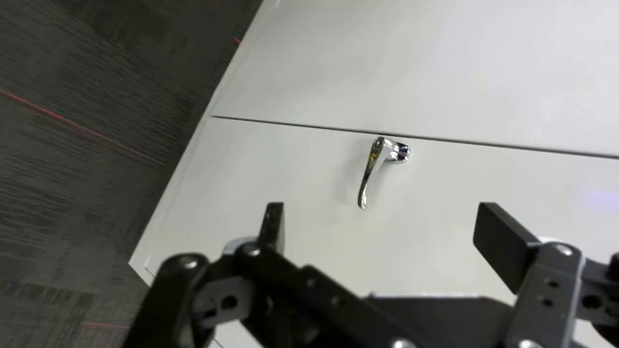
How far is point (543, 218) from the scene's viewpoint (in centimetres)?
38.0

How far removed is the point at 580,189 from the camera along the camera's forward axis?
0.367 metres

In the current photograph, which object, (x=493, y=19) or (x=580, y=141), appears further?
(x=493, y=19)

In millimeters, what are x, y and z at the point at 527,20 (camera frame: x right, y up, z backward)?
(291, 210, -480)

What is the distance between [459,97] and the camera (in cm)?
49.6

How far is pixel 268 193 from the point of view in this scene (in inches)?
26.64

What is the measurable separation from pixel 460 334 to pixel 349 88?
598 millimetres

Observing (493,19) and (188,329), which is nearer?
(188,329)

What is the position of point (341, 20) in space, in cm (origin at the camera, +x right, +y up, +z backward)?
(6.3, 32.9, -75.2)

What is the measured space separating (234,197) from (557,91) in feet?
1.880

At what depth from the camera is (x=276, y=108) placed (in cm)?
77.3

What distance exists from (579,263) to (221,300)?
11.2 cm

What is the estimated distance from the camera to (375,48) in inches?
25.54

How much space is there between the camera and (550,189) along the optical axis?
1.265 feet

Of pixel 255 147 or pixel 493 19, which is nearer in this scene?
pixel 493 19

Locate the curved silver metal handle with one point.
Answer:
[371, 167]

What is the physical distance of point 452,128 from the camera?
1.578 feet

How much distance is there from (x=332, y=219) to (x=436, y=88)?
25.3cm
